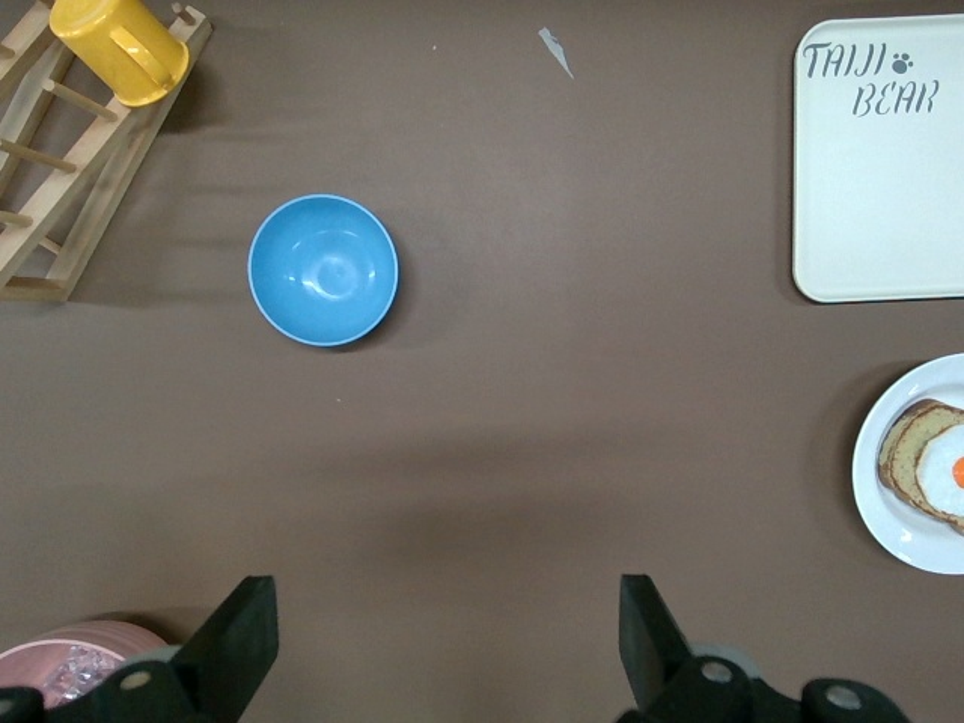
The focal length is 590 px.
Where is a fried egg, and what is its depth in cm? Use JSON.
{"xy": [942, 458], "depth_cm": 56.7}
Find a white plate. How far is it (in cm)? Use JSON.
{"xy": [912, 535], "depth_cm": 58.4}
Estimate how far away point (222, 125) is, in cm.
55.7
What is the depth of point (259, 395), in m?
0.583
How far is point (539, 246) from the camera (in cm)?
57.1
